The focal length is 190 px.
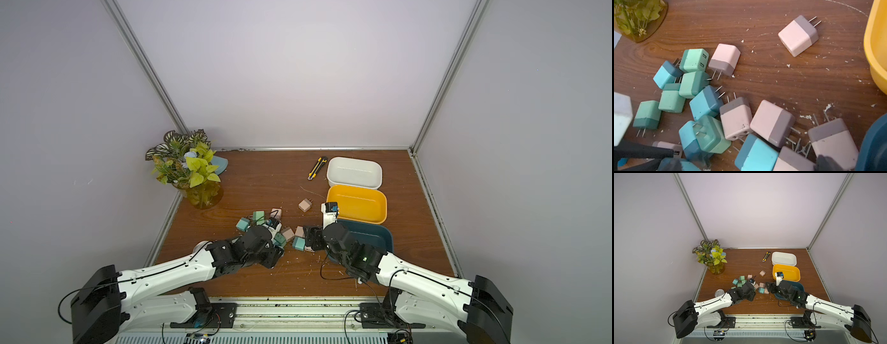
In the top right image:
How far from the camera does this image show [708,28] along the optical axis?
435 millimetres

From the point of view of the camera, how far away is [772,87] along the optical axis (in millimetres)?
304

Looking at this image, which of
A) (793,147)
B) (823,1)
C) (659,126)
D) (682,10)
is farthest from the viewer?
(682,10)

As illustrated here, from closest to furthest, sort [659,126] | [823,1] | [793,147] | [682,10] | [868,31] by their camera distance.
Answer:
[868,31], [793,147], [823,1], [659,126], [682,10]

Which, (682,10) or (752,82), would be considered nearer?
(752,82)

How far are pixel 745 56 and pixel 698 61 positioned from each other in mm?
94

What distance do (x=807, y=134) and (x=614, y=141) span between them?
213mm

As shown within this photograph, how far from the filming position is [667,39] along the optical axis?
0.490 metres

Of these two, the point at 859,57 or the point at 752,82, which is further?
the point at 752,82

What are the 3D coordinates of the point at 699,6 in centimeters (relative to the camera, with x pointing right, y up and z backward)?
(-13.9, 20.3, -48.9)

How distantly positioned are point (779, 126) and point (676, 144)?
183 mm

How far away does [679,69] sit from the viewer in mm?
394

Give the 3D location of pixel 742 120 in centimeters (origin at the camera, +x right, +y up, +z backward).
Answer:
(-1.2, -4.5, -27.5)

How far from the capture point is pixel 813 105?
10.54 inches

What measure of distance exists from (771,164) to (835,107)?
108mm

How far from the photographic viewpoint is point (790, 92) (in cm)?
28.8

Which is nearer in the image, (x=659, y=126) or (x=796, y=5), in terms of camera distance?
(x=796, y=5)

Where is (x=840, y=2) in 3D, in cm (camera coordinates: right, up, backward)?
(15.1, 13.2, -30.9)

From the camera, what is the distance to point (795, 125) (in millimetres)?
269

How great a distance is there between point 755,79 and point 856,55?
15.5 cm

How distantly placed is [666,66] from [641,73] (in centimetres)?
13.1

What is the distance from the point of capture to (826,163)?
92 millimetres

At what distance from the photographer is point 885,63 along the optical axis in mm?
243
